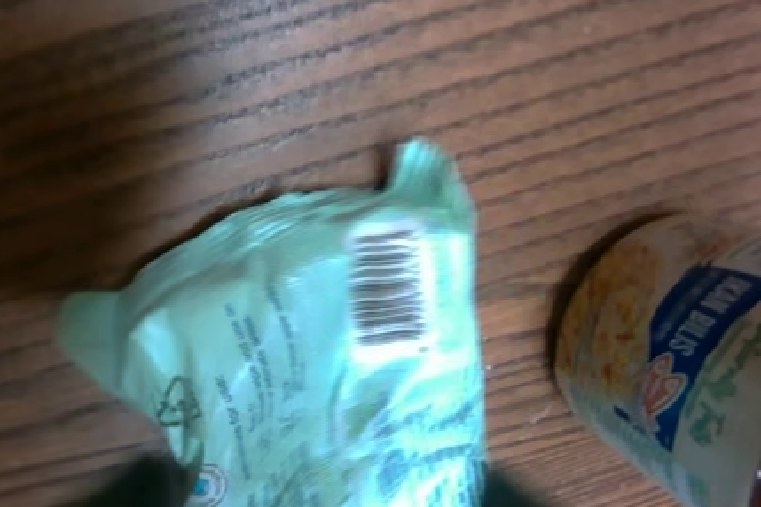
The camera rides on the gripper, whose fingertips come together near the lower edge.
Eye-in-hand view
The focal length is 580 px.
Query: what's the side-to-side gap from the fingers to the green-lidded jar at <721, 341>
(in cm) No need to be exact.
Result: 8 centimeters right
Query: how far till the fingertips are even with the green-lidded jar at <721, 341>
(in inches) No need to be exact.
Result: approximately 1 inch
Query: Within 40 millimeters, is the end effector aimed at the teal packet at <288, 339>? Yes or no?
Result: yes
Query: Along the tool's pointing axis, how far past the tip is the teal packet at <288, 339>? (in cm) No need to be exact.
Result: approximately 1 centimeter
